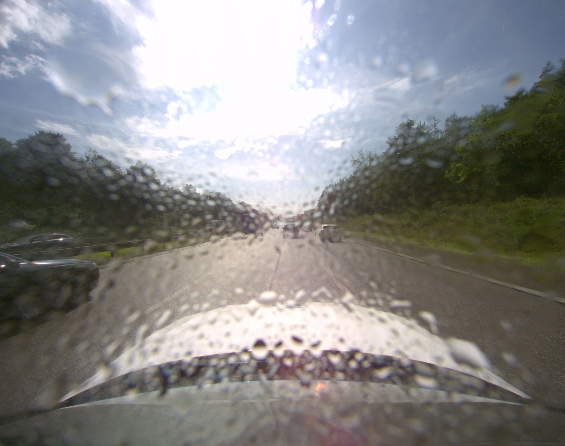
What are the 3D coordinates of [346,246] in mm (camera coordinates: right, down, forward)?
(3708, 1543, 13109)

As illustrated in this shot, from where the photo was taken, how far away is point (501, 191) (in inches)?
645

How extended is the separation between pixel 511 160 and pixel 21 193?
5711 cm

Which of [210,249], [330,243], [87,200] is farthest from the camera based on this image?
[87,200]

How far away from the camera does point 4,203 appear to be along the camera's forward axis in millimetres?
27090

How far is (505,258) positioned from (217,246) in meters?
15.1

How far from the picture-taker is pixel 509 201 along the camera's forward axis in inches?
586

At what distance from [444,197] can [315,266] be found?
21835 millimetres

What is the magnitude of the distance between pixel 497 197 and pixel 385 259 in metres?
17.0

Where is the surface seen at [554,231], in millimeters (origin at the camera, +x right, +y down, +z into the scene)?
(11964, 432, 9446)

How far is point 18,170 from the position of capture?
106 feet

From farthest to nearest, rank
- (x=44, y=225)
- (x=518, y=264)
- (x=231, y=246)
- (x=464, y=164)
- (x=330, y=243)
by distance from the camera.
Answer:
(x=44, y=225)
(x=464, y=164)
(x=330, y=243)
(x=231, y=246)
(x=518, y=264)

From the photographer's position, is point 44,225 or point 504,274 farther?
point 44,225

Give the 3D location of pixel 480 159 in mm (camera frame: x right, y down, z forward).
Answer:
(17374, -5535, 18917)

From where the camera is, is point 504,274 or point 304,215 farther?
point 304,215

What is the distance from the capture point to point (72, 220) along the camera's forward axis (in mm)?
32866

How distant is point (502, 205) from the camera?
47.8 feet

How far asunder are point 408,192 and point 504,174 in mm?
13629

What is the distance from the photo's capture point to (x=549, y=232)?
9890 millimetres

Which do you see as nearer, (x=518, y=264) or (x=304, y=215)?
(x=518, y=264)

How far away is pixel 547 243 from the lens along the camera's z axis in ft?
31.6

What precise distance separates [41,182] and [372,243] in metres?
49.4

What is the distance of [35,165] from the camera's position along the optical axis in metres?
33.9
